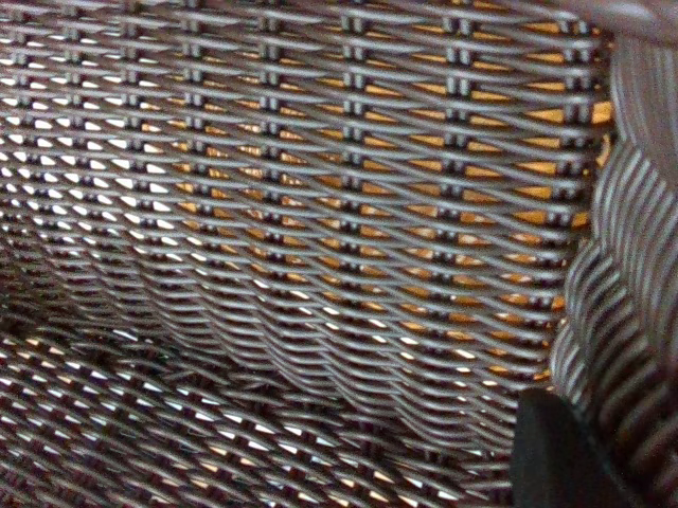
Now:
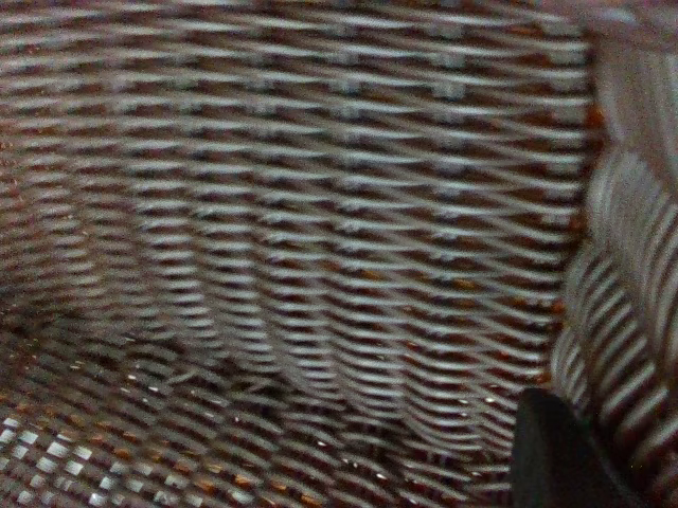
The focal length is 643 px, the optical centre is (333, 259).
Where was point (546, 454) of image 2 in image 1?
on the gripper
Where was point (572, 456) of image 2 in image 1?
on the gripper
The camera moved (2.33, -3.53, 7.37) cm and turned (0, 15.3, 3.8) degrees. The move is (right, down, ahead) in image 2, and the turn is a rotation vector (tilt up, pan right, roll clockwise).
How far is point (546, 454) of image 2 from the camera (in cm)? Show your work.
In image 1: it moves with the camera, so can't triangulate
Estimated depth ≈ 9.8 cm
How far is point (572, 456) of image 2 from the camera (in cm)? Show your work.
In image 1: it moves with the camera, so can't triangulate
Estimated depth ≈ 9.8 cm
